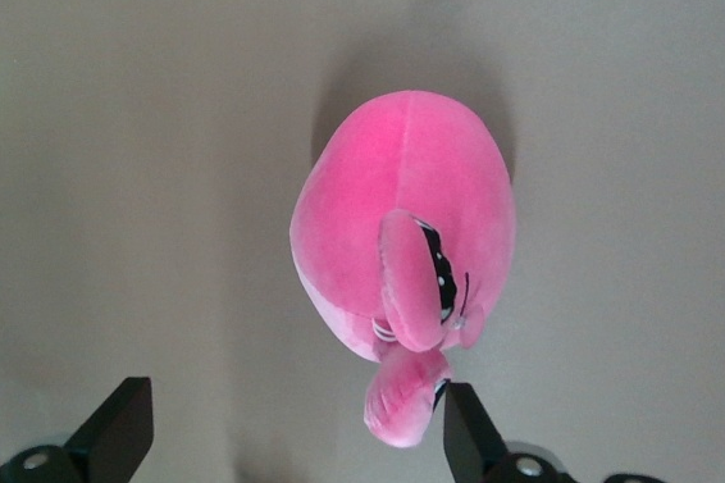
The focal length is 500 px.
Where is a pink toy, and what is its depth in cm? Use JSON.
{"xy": [410, 232], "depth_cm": 21.6}
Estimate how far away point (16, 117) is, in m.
0.47
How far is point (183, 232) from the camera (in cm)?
46.1
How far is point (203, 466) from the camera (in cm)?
58.8
